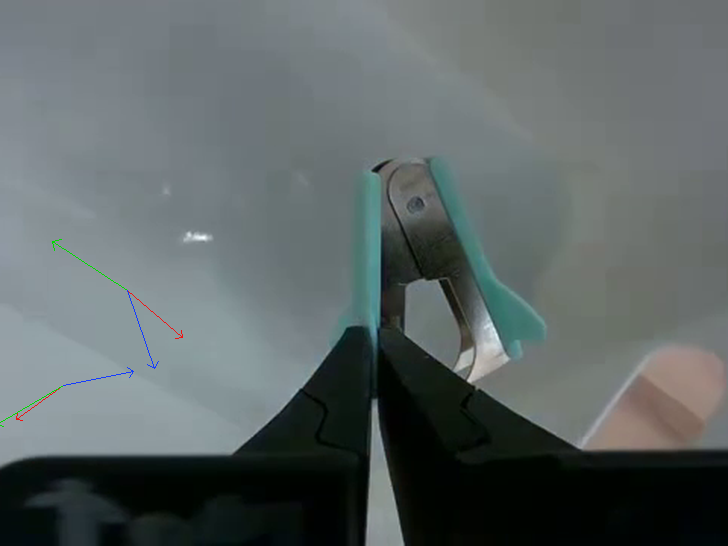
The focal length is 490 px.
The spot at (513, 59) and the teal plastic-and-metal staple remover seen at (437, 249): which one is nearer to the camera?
teal plastic-and-metal staple remover seen at (437, 249)
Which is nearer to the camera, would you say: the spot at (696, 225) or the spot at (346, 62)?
spot at (346, 62)
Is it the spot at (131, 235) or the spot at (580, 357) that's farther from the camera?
spot at (580, 357)
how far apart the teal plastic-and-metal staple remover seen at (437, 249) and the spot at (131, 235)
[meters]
0.085
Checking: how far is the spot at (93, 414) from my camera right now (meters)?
0.142
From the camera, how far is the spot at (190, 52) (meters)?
0.130
